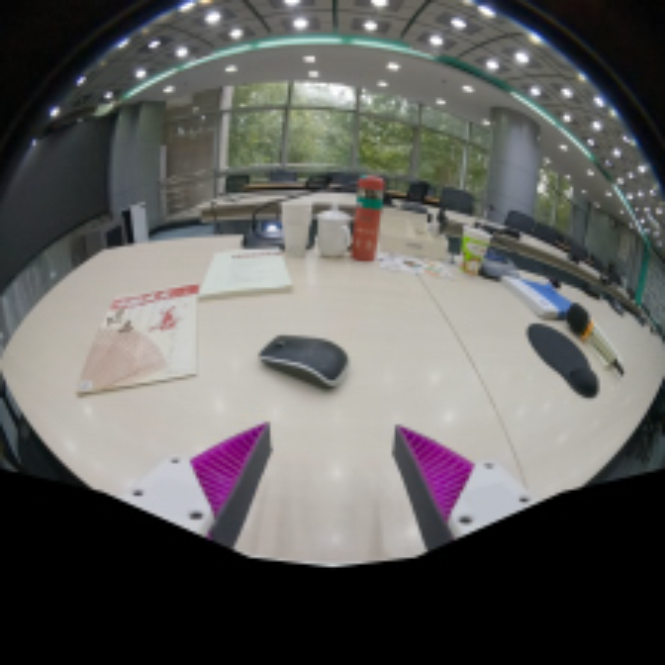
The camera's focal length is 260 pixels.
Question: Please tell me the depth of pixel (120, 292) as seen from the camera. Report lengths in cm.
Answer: 46 centimetres

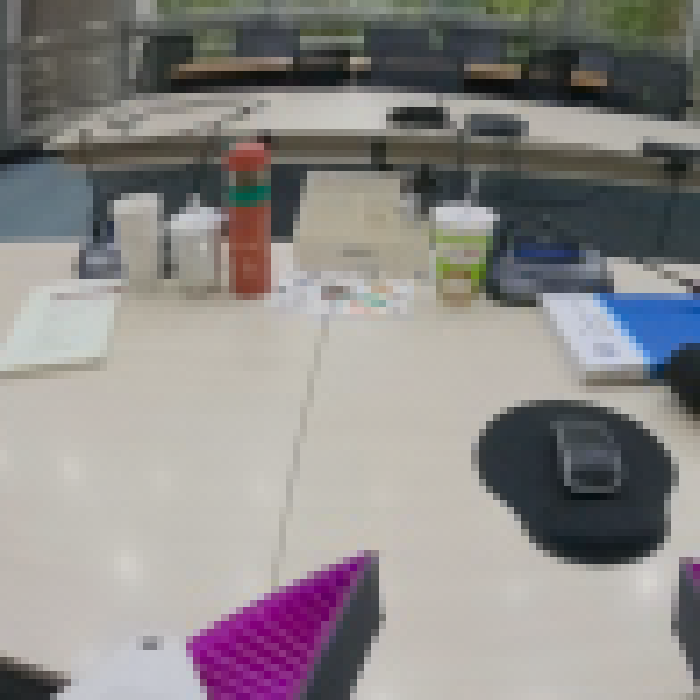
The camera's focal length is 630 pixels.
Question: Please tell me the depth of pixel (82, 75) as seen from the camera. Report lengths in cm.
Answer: 510 centimetres

